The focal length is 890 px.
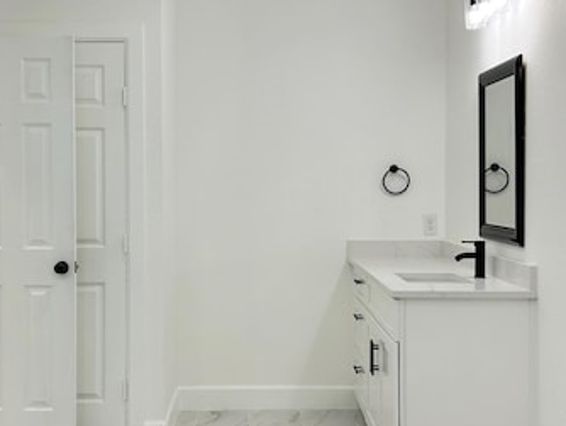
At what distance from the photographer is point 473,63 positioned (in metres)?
4.68

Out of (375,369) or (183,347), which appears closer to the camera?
(375,369)

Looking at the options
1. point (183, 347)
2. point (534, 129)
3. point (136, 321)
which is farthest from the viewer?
point (183, 347)

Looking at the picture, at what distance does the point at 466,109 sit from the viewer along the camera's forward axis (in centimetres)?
482

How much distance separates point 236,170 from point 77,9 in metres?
1.36

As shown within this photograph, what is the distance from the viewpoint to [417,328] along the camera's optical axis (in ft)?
11.6

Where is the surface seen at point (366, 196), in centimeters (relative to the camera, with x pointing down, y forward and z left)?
(-10, 531, -49)

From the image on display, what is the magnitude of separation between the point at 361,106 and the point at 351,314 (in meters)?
1.22

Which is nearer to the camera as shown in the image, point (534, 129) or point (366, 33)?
point (534, 129)

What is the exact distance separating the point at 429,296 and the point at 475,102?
1.47m

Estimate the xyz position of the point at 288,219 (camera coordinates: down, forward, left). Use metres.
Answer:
(0.04, 5.30, -0.03)

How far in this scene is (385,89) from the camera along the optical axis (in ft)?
17.4

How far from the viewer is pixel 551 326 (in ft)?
11.1

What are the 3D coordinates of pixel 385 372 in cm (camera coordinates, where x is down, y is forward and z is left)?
(68, 379, -43)

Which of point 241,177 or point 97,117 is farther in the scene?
point 241,177

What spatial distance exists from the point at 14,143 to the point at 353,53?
82.0 inches

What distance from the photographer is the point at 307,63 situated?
530 centimetres

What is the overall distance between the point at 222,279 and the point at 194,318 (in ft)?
0.95

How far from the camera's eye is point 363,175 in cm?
531

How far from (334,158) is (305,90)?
1.41ft

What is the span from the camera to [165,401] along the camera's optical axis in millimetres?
4487

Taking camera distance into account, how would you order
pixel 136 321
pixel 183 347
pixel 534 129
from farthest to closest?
1. pixel 183 347
2. pixel 136 321
3. pixel 534 129

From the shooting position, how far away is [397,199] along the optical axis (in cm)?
531
